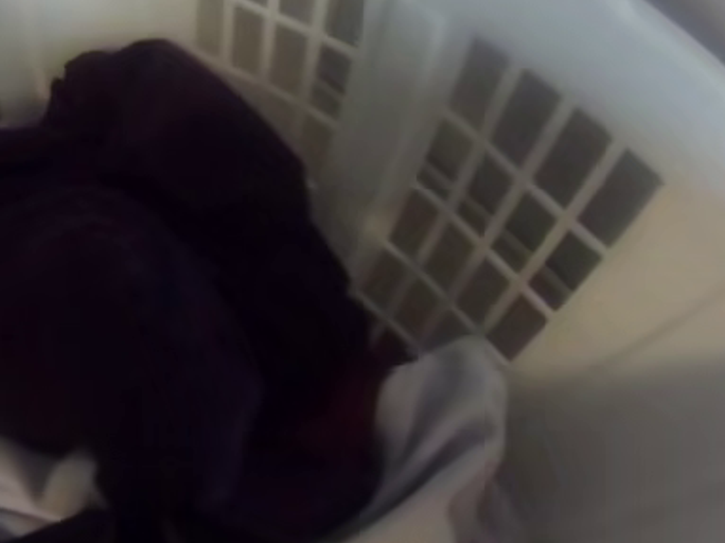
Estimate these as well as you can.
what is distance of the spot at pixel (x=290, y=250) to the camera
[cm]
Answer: About 28.2 cm.
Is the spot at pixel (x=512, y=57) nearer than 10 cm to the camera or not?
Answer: nope
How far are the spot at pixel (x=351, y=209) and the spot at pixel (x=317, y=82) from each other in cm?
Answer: The distance is about 6.4 cm.
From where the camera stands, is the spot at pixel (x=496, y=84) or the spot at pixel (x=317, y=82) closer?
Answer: That would be the spot at pixel (x=496, y=84).
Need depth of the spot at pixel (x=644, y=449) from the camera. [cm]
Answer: The depth is 24.8 cm.
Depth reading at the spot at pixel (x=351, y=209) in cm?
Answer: Maybe 30.7 cm.
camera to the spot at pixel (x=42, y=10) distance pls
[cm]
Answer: Approximately 27.8 cm.
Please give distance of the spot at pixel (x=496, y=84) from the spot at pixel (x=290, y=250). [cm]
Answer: Just about 11.6 cm.
